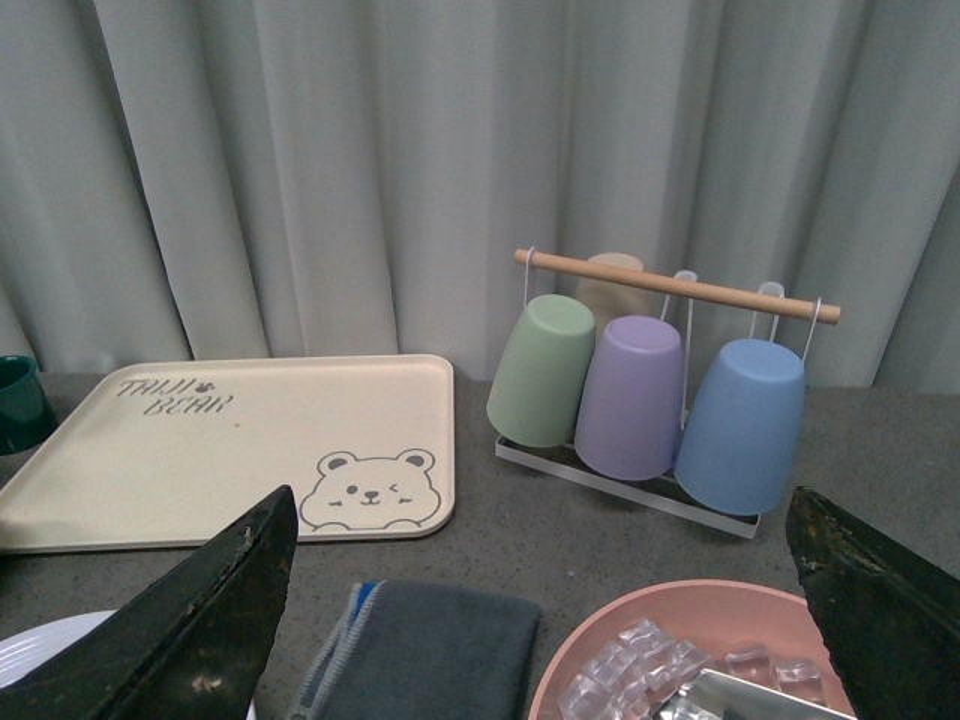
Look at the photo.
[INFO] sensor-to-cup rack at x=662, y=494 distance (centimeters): 48.2
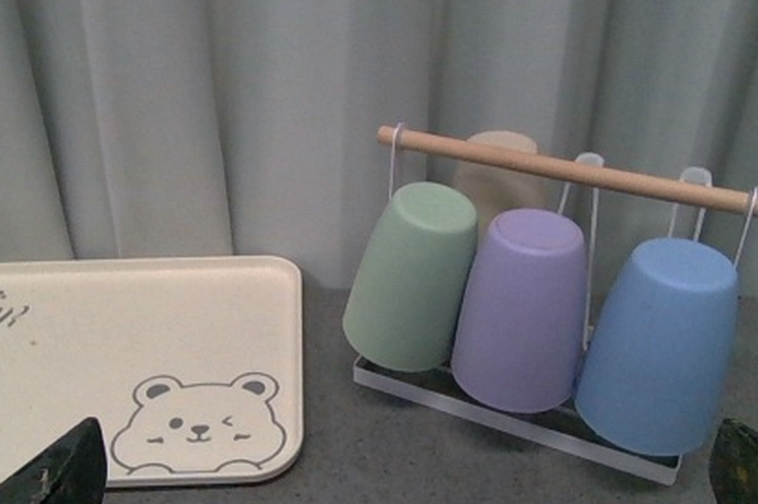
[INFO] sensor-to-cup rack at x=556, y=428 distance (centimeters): 48.1
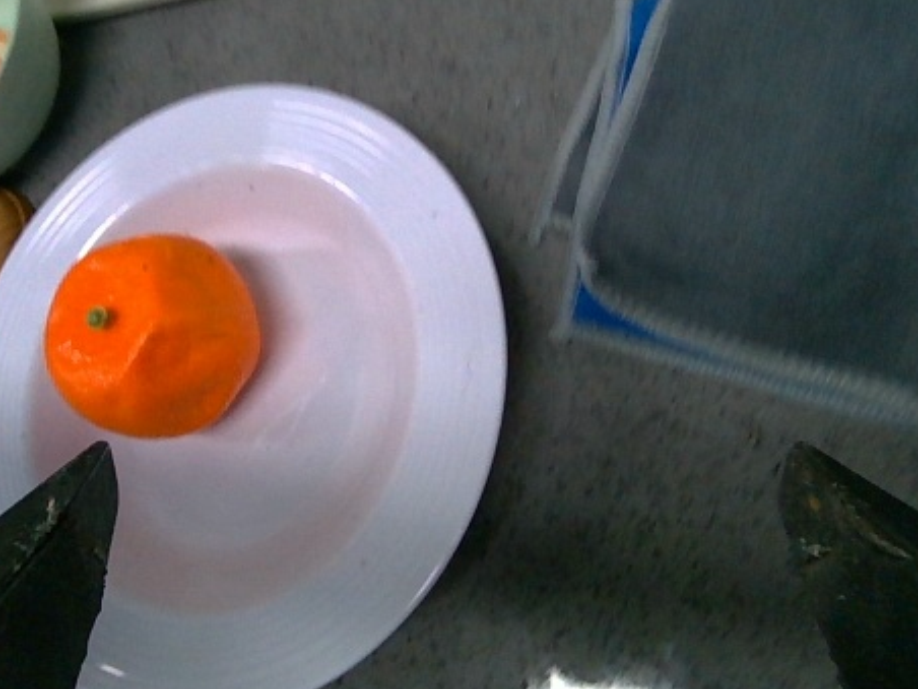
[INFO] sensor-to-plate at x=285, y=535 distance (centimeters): 27.0
